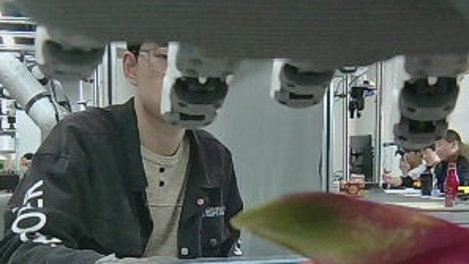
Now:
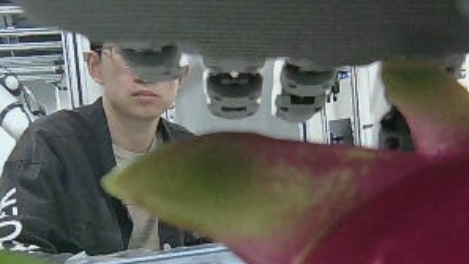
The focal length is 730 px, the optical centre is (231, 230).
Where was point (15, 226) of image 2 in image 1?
[39, 218]
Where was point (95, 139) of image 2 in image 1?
[123, 139]
